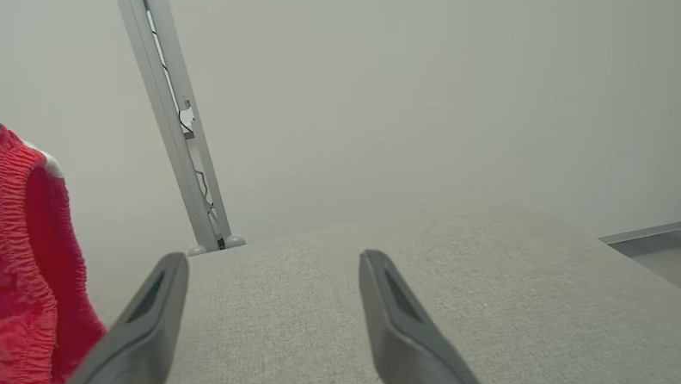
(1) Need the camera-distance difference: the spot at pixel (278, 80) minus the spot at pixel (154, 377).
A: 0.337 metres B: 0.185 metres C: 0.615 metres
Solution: C
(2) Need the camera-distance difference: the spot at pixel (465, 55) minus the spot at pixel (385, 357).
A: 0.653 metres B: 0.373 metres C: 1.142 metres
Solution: A
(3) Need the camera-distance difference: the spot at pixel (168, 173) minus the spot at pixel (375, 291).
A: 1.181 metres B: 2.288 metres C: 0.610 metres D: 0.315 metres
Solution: C
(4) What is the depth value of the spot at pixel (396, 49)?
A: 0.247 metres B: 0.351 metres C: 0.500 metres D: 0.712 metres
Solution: D
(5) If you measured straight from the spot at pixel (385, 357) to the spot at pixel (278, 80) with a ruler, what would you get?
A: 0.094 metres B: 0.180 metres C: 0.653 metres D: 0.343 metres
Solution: C
